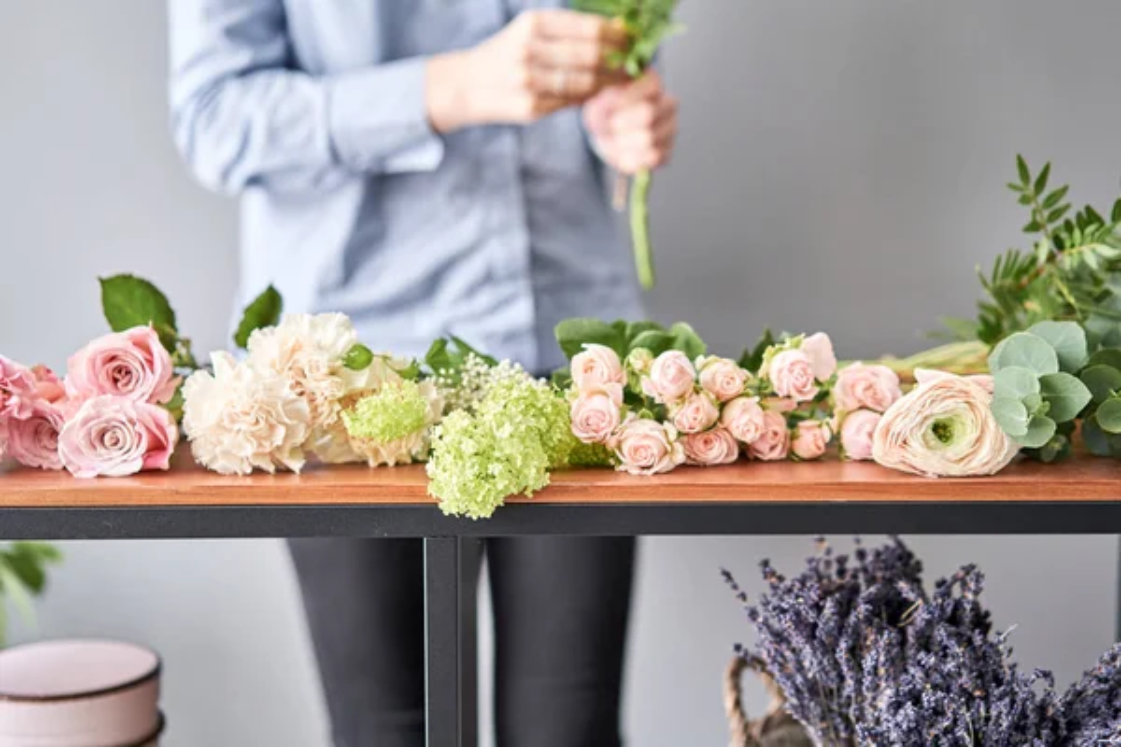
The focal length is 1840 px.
<question>Compared to 3 centimetres, is the white carnation at column 243, row 419 wider?</question>
<answer>Yes</answer>
<question>I need the actual distance from the pink spray rose at column 116, row 437 to the shirt cuff at column 383, row 118, not the on-screen one. No need to be exact. Spell it out.</question>
<answer>Forty-five centimetres</answer>
<question>If you measured the green viburnum flower at column 499, row 447 with a tape, what would you get along its longest side? No need to be exact. Spell it out.</question>
<answer>Nine centimetres</answer>
